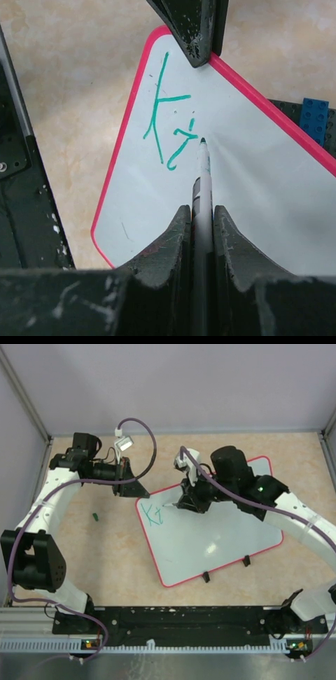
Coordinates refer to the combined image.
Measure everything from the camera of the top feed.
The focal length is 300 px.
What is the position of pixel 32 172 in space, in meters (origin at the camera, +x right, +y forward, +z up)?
(-0.190, 0.463, -0.007)

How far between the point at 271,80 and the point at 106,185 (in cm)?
26.1

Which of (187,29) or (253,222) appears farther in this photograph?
(253,222)

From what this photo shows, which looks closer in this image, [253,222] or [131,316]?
[131,316]

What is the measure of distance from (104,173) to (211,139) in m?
0.27

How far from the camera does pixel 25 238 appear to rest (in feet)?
1.46

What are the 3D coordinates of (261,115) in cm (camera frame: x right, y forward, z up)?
(5.1, 16.1, 2.9)

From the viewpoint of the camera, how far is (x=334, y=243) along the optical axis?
0.16 meters

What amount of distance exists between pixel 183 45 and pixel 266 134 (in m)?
0.07

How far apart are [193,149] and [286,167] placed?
0.223 ft

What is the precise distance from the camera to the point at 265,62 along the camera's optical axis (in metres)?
0.41

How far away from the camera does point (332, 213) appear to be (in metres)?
0.15

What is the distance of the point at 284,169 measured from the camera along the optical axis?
0.16 metres

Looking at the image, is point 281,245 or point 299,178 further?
point 281,245

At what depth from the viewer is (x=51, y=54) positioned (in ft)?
1.63

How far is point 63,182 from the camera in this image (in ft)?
1.48

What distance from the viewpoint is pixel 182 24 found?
163 mm
